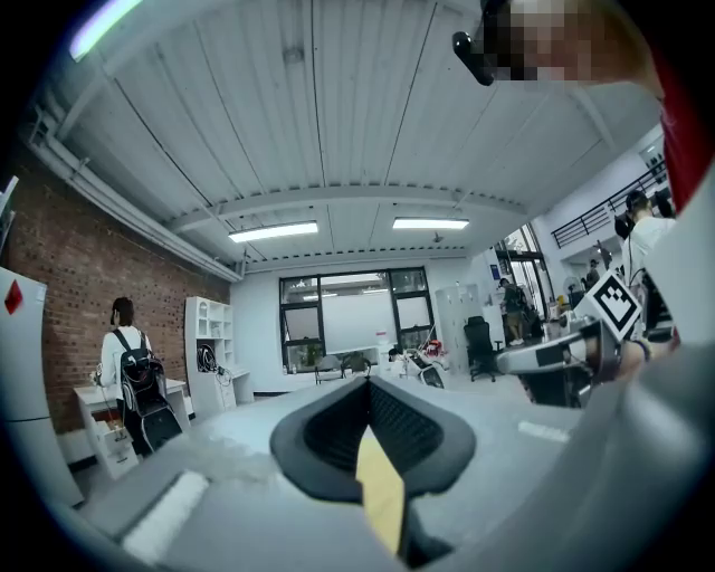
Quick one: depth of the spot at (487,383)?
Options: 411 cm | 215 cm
215 cm
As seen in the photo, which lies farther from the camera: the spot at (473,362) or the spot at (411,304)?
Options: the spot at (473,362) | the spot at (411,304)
the spot at (411,304)
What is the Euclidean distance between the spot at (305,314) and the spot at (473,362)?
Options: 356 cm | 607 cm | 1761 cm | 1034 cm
356 cm
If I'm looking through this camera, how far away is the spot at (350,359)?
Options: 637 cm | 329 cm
329 cm
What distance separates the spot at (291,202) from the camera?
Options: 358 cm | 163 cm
163 cm
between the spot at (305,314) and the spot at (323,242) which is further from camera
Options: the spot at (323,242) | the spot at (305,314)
the spot at (305,314)
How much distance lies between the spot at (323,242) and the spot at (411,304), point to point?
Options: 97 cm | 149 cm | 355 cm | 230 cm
230 cm
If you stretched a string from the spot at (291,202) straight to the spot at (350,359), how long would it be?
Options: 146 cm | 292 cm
292 cm
